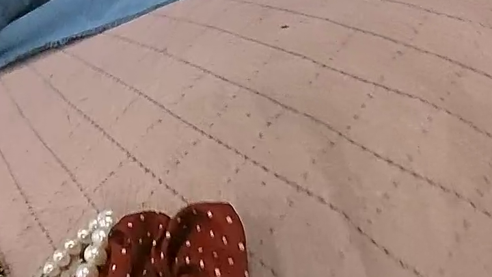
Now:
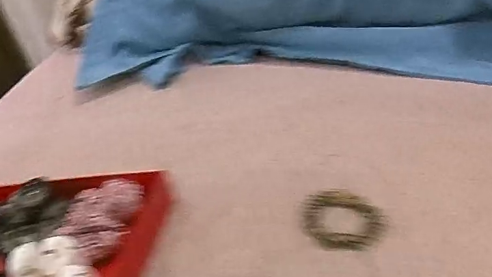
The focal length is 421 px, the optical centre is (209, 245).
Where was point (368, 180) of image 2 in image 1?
[11, 219]
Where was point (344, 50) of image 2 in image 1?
[46, 31]
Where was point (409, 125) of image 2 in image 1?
[77, 107]
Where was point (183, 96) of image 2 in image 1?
out of view
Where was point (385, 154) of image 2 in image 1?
[38, 167]
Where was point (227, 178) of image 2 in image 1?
out of view
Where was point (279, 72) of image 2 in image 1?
out of view
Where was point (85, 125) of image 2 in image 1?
out of view
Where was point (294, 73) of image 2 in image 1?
[2, 85]
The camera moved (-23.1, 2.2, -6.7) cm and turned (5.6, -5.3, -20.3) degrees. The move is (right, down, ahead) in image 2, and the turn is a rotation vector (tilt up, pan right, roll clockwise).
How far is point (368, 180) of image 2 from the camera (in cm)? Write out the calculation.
Same point in image 1: (11, 219)
Lens distortion: too large to triangulate
Estimated depth ≈ 33.5 cm
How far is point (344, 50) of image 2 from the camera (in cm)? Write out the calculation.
Same point in image 1: (46, 31)
Lens distortion: too large to triangulate
Estimated depth ≈ 48.8 cm
